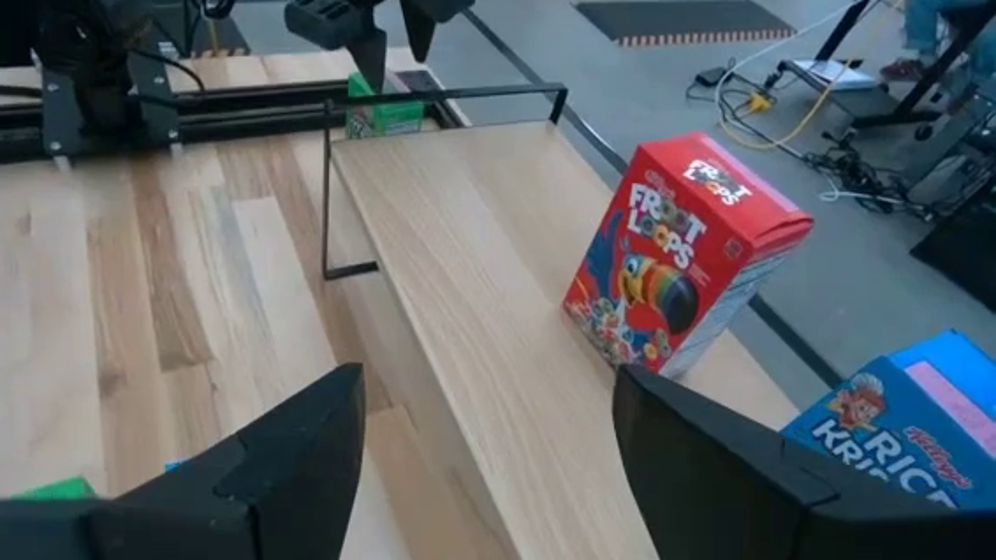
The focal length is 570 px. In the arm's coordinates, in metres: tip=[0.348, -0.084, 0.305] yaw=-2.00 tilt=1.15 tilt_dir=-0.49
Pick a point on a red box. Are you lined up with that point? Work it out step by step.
Red box: pixel (701, 229)
Spot straight below the gripper: below the image
Error right in the image ≈ 0.110 m
Error up in the image ≈ 0.130 m
Image right, in the arm's axes = (cos(yaw), sin(yaw)) = (cos(-2.00), sin(-2.00)) = (-0.416, -0.909)
Image up, in the arm's axes = (-sin(yaw), cos(yaw)) = (0.909, -0.416)
Move = error right * image right + error up * image up = 0.110 * (-0.416, -0.909) + 0.130 * (0.909, -0.416) = (0.072, -0.154) m
Goal = tip + move = (0.348, -0.084) + (0.072, -0.154) = (0.420, -0.238) m
Distance to move = sqrt(0.072^2 + (-0.154)^2) = 0.170 m
Lined up (within 0.02 m)? 0.170 >= 0.02, so no
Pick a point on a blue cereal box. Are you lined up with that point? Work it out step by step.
Blue cereal box: pixel (903, 421)
Spot straight below the gripper: below the image
Error right in the image ≈ 0.159 m
Error up in the image ≈ 0.042 m
Image right, in the arm's axes = (cos(yaw), sin(yaw)) = (cos(-2.00), sin(-2.00)) = (-0.416, -0.909)
Image up, in the arm's axes = (-sin(yaw), cos(yaw)) = (0.909, -0.416)
Move = error right * image right + error up * image up = 0.159 * (-0.416, -0.909) + 0.042 * (0.909, -0.416) = (-0.028, -0.162) m
Goal = tip + move = (0.348, -0.084) + (-0.028, -0.162) = (0.320, -0.246) m
Distance to move = sqrt((-0.028)^2 + (-0.162)^2) = 0.164 m
Lined up (within 0.02 m)? 0.164 >= 0.02, so no
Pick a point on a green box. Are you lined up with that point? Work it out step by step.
Green box: pixel (380, 120)
Spot straight below the gripper: below the image
Error right in the image ≈ -0.041 m
Error up in the image ≈ 0.410 m
Image right, in the arm's axes = (cos(yaw), sin(yaw)) = (cos(-2.00), sin(-2.00)) = (-0.416, -0.909)
Image up, in the arm's axes = (-sin(yaw), cos(yaw)) = (0.909, -0.416)
Move = error right * image right + error up * image up = -0.041 * (-0.416, -0.909) + 0.410 * (0.909, -0.416) = (0.390, -0.133) m
Goal = tip + move = (0.348, -0.084) + (0.390, -0.133) = (0.738, -0.217) m
Distance to move = sqrt(0.390^2 + (-0.133)^2) = 0.412 m
Lined up (within 0.02 m)? 0.412 >= 0.02, so no
